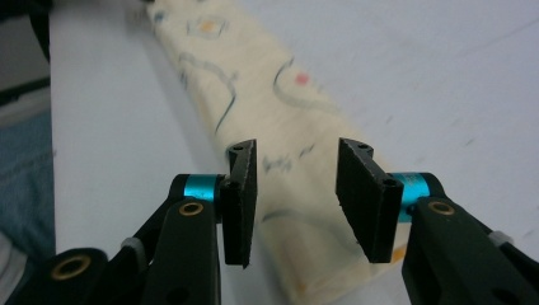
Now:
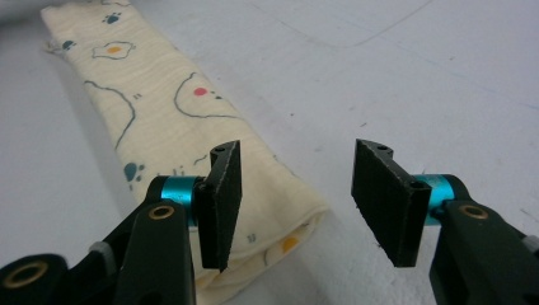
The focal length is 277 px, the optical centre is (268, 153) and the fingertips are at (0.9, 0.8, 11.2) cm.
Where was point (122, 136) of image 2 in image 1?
[224, 116]
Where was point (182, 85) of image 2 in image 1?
[281, 70]
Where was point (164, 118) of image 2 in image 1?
[264, 103]
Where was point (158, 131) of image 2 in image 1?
[259, 116]
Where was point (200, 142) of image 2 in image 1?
[303, 133]
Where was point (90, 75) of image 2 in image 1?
[186, 50]
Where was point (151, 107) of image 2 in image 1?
[251, 90]
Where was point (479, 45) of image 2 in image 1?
out of view
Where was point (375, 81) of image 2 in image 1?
[480, 97]
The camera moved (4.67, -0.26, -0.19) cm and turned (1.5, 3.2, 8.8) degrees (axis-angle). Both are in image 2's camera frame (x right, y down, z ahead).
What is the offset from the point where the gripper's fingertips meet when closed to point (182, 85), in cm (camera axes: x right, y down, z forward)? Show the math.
Same point in image 1: (281, 70)
Lens distortion: small
With the camera's turn undone = (281, 70) rotated by (-1.5, -3.2, -8.8) degrees = (253, 78)
Shift in x = 253 - 182 = 71 px
Pixels from centre = 253 - 268 = -15 px
Depth = (focal length · move right - pixels from centre · move ahead) / shift = (277 · 4.67 - (-15) · (-0.19)) / 71 = (1293.59 - 2.85) / 71 = 1290.74 / 71 = 18.2 cm
Right of the camera = (x - centre x) · depth / focal length = (182 - 268) · 18.2 / 277 = -5.7 cm
Down from the camera = (y - centre y) · depth / focal length = (85 - 153) · 18.2 / 277 = -4.5 cm
Offset = (right, down, depth) - fingertips = (-5.7, -4.5, 18.2) - (0.9, 0.8, 11.2) = (-6.6, -5.3, 7.0) cm
If I closed now, would that point be between the fingertips? no
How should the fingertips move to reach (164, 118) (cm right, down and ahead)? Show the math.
Same point in image 1: (264, 103)
Lens distortion: small
With the camera's turn undone = (264, 103) rotated by (-1.5, -3.2, -8.8) degrees = (242, 113)
Shift in x = 242 - 164 = 78 px
Pixels from centre = 242 - 268 = -26 px
Depth = (focal length · move right - pixels from centre · move ahead) / shift = (277 · 4.67 - (-26) · (-0.19)) / 78 = (1293.59 - 4.94) / 78 = 1288.65 / 78 = 16.5 cm
Right of the camera = (x - centre x) · depth / focal length = (164 - 268) · 16.5 / 277 = -6.2 cm
Down from the camera = (y - centre y) · depth / focal length = (118 - 153) · 16.5 / 277 = -2.1 cm
Offset = (right, down, depth) - fingertips = (-6.2, -2.1, 16.5) - (0.9, 0.8, 11.2) = (-7.1, -2.9, 5.3) cm
If I closed now, would that point be between the fingertips? no
